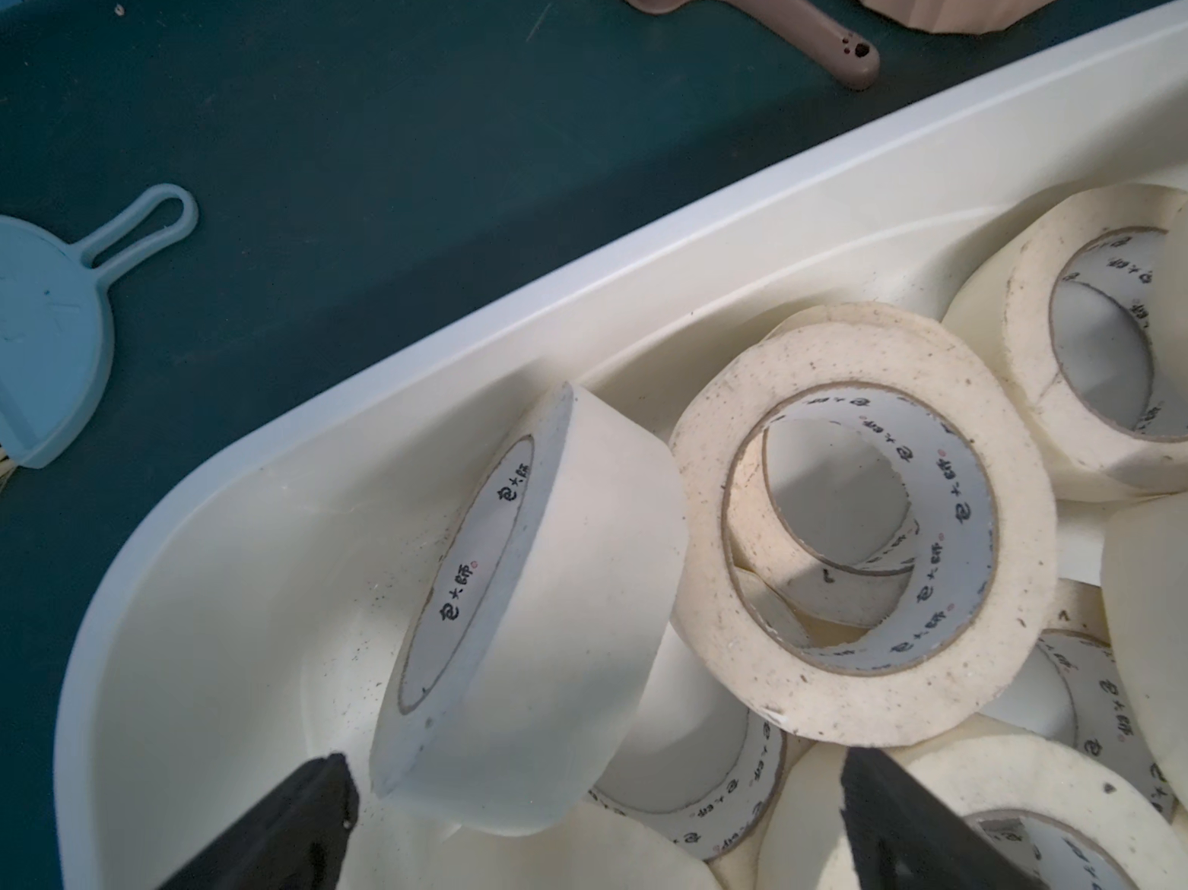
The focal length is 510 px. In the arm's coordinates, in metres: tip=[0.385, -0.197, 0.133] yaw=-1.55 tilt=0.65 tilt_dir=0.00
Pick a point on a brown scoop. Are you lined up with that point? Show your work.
Brown scoop: at (837, 49)
Where the gripper would land if lowered straight down: (600, 720)
Error right in the picture ≈ 0.117 m
Error up in the picture ≈ 0.256 m
Picture right, in the arm's axes = (cos(yaw), sin(yaw)) = (cos(-1.55), sin(-1.55)) = (0.021, -1.000)
Picture up, in the arm's axes = (-sin(yaw), cos(yaw)) = (1.000, 0.021)
Move = error right * picture right + error up * picture up = 0.117 * (0.021, -1.000) + 0.256 * (1.000, 0.021) = (0.258, -0.112) m
Target = tip + move = (0.385, -0.197) + (0.258, -0.112) = (0.643, -0.309) m
Distance to move = sqrt(0.258^2 + (-0.112)^2) = 0.281 m
Lined up (within 0.02 m)? 0.281 >= 0.02, so no
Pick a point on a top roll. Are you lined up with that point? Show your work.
Top roll: at (1091, 242)
Where the gripper would land if lowered straight down: (600, 720)
Error right in the picture ≈ 0.195 m
Error up in the picture ≈ 0.145 m
Picture right, in the arm's axes = (cos(yaw), sin(yaw)) = (cos(-1.55), sin(-1.55)) = (0.021, -1.000)
Picture up, in the arm's axes = (-sin(yaw), cos(yaw)) = (1.000, 0.021)
Move = error right * picture right + error up * picture up = 0.195 * (0.021, -1.000) + 0.145 * (1.000, 0.021) = (0.149, -0.192) m
Target = tip + move = (0.385, -0.197) + (0.149, -0.192) = (0.534, -0.389) m
Distance to move = sqrt(0.149^2 + (-0.192)^2) = 0.243 m
Lined up (within 0.02 m)? 0.243 >= 0.02, so no
